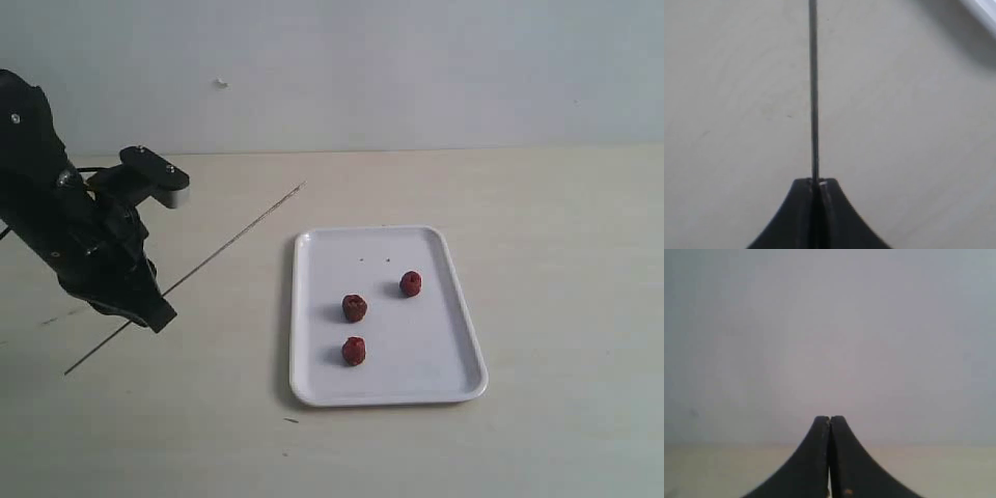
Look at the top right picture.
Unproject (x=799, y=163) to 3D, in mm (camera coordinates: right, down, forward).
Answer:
(-19, 25, 206)

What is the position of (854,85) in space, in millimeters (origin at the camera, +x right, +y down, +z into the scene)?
(16, -25, 201)

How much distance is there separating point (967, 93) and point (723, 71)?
6.00 inches

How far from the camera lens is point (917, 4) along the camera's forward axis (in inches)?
7.76

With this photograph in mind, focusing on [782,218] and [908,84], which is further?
[908,84]

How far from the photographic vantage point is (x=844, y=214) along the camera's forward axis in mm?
90

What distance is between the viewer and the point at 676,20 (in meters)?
0.192

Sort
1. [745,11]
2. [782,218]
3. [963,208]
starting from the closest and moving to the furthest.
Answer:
[782,218], [745,11], [963,208]

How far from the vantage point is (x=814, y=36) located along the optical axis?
0.643ft

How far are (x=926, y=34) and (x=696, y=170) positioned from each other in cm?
16.8

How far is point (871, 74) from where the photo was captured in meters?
0.201

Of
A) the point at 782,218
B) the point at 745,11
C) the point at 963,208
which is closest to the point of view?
the point at 782,218

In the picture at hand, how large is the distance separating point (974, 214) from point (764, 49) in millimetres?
170

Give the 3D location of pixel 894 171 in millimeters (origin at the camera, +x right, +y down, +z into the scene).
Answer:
(41, 30, 209)

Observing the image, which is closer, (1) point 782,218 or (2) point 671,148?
(1) point 782,218

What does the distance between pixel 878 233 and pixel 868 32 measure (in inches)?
5.06

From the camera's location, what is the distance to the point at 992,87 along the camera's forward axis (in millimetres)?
205

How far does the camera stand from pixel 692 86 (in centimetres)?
19.7

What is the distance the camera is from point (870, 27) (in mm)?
197

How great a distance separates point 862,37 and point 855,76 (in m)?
0.024

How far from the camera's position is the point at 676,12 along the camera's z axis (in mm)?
191

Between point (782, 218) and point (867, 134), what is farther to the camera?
point (867, 134)

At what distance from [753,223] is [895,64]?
13.6 cm
